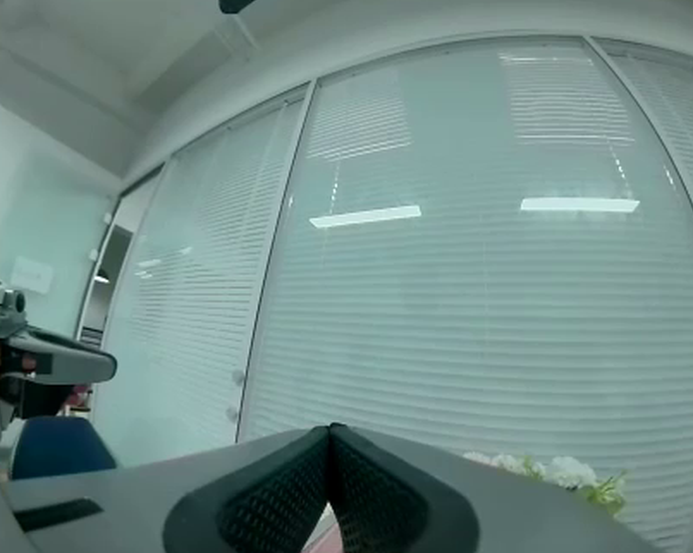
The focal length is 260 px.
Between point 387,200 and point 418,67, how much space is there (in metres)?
0.64

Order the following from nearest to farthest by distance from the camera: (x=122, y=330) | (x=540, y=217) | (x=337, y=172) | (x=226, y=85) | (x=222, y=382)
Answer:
(x=540, y=217) < (x=222, y=382) < (x=337, y=172) < (x=122, y=330) < (x=226, y=85)

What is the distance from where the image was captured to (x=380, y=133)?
75.1 centimetres

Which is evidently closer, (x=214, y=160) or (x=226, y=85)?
(x=214, y=160)

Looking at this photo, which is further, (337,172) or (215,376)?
(337,172)

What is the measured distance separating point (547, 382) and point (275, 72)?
1.73 m

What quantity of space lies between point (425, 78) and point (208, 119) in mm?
1265

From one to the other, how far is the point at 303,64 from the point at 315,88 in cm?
32.3

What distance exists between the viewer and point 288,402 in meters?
0.55

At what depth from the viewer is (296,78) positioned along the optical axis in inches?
42.45

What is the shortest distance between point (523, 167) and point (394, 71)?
66.2 cm

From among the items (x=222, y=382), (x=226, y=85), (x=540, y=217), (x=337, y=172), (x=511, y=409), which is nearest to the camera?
(x=511, y=409)

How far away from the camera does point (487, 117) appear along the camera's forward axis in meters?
0.63

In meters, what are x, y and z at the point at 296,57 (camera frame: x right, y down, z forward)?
(-0.264, -1.230, 1.198)

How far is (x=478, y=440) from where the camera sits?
1.284ft

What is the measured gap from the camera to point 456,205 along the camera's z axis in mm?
573

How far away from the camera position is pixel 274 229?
0.76m

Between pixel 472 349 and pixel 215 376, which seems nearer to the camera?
pixel 472 349

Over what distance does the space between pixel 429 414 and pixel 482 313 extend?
219 millimetres

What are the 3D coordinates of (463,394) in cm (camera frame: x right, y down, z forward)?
(21.8, 21.5, 43.3)

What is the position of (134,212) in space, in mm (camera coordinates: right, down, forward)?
(-1757, -559, 1768)

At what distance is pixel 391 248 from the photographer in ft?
1.96

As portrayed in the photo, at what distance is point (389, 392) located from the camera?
48.2 cm
